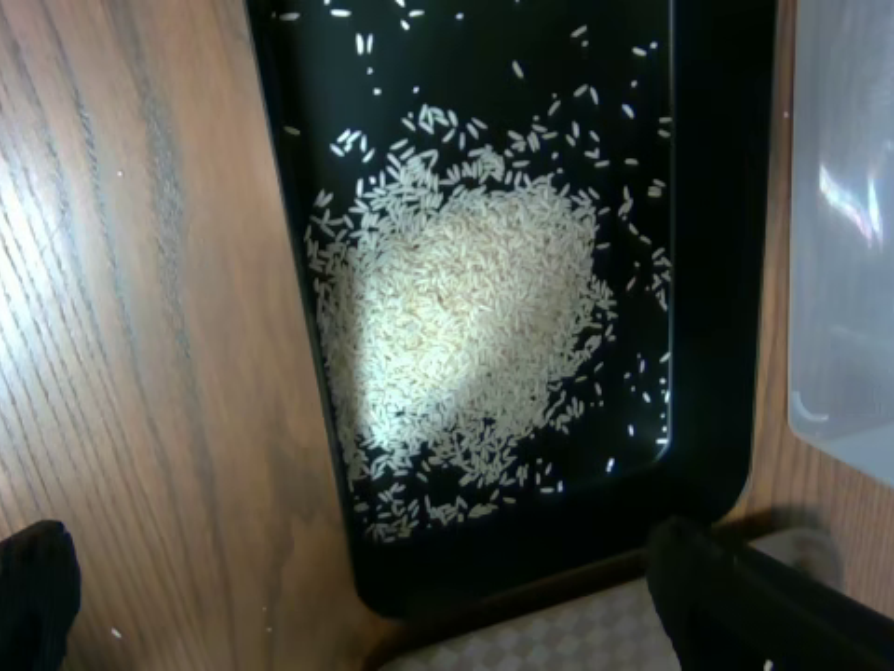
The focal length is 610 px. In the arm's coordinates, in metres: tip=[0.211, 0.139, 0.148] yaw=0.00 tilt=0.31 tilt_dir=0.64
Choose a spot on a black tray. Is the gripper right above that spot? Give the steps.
Black tray: at (421, 575)
Going straight down, the gripper lands at: (259, 315)
Gap right in the image ~ 0.069 m
Gap up in the image ~ -0.124 m
Image right, in the arm's axes = (cos(yaw), sin(yaw)) = (cos(0.00), sin(0.00)) = (1.000, 0.000)
Image up, in the arm's axes = (-sin(yaw), cos(yaw)) = (0.000, 1.000)
Move = gap right * image right + gap up * image up = 0.069 * (1.000, 0.000) + (-0.124) * (0.000, 1.000) = (0.069, -0.124) m
Goal = tip + move = (0.211, 0.139) + (0.069, -0.124) = (0.280, 0.015) m
Distance to move = sqrt(0.069**2 + (-0.124)**2) = 0.142 m
Lined up (within 0.02 m)? 0.142 >= 0.02, so no
